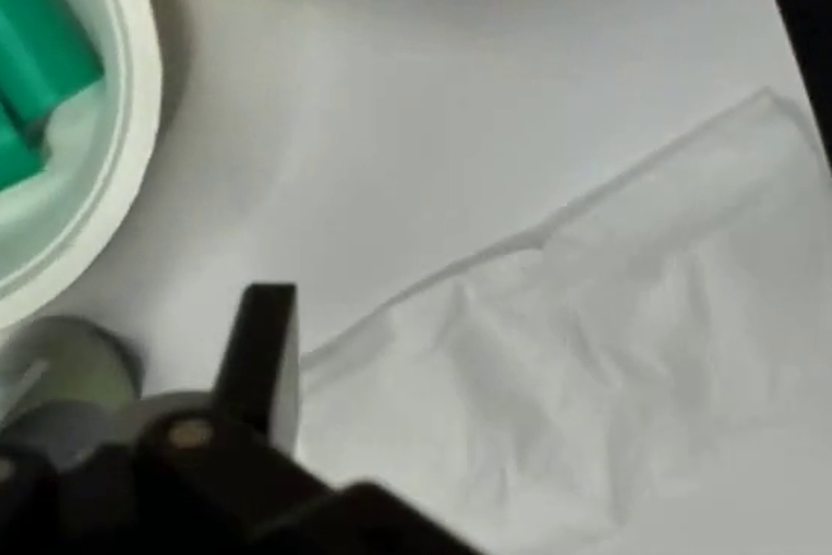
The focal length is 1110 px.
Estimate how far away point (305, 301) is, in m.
0.376
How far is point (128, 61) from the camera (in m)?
0.318
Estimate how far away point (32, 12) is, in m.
0.326
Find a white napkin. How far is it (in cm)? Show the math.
Pixel: (537, 393)
Edge pixels: (521, 236), (666, 494)
Size in the image = sqrt((666 - 521)**2 + (494 - 236)**2) = 296 px
Real size ~ 10.6 cm
Distance from the camera = focal length * real size / size in the image = 1110 * 10.6 / 296 = 39.8 cm
